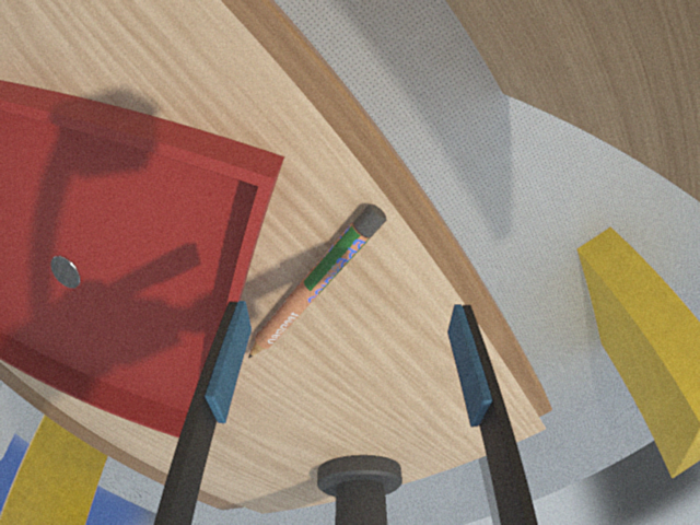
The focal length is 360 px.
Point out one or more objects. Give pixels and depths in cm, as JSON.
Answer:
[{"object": "tray", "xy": [121, 248], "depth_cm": 17.7}, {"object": "coin", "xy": [66, 271], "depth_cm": 18.3}, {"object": "marker", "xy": [321, 276], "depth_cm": 18.0}]

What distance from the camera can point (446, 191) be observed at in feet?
3.504

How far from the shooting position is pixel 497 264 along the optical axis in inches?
48.26

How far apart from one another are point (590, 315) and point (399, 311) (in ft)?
5.324

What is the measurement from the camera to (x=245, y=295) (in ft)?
0.659

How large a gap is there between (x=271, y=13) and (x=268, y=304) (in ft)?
0.498

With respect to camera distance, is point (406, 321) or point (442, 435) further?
point (442, 435)

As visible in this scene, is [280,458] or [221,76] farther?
[280,458]

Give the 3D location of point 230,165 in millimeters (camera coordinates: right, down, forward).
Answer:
(-45, -37, 129)

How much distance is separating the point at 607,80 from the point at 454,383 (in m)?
0.463

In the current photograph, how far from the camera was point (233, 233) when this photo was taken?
0.571 ft

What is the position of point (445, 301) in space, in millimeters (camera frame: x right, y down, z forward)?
(56, 23, 206)

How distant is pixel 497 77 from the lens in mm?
835

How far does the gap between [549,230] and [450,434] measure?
1.082m

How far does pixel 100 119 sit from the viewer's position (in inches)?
4.67

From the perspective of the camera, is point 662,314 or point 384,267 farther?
point 662,314

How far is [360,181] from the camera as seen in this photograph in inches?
6.42

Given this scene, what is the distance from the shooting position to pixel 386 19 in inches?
30.78
